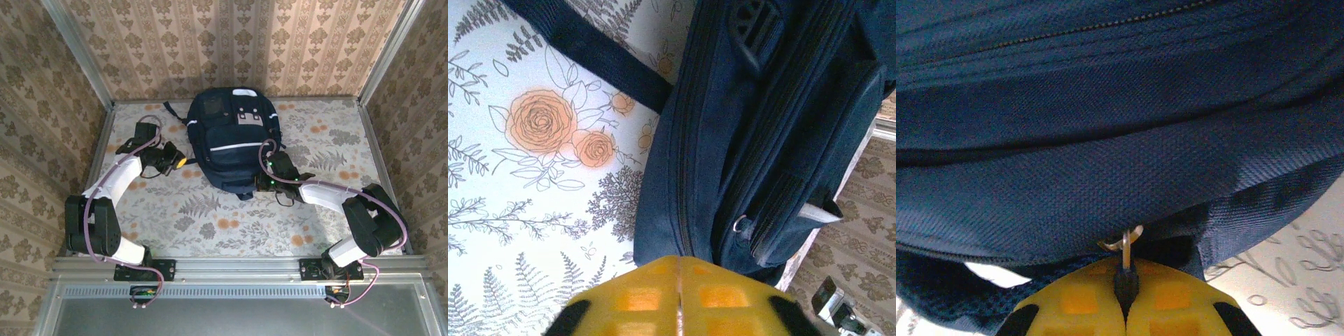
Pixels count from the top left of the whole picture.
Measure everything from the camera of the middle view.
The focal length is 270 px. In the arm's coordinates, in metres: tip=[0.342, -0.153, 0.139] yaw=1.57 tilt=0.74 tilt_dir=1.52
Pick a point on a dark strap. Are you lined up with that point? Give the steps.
Dark strap: at (588, 52)
Spot straight below the gripper: (548, 158)
Gap right in the picture ~ 0.038 m
Gap up in the picture ~ 0.061 m
Picture right, in the arm's axes = (cos(yaw), sin(yaw)) = (cos(1.57), sin(1.57)) = (0.001, 1.000)
Picture up, in the arm's axes = (-sin(yaw), cos(yaw)) = (-1.000, 0.001)
Move = gap right * picture right + gap up * picture up = 0.038 * (0.001, 1.000) + 0.061 * (-1.000, 0.001) = (-0.061, 0.038) m
Target = tip + move = (0.342, -0.153) + (-0.061, 0.038) = (0.281, -0.115) m
Distance to move = sqrt((-0.061)**2 + 0.038**2) = 0.072 m
Lined up (within 0.02 m)? 0.072 >= 0.02, so no
